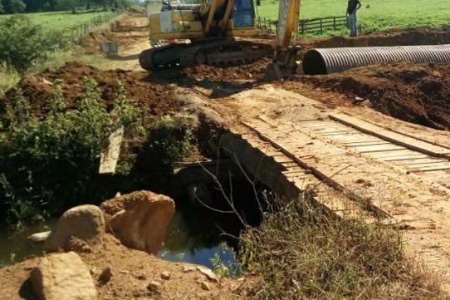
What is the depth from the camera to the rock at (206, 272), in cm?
550.8
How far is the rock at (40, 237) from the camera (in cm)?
640.2
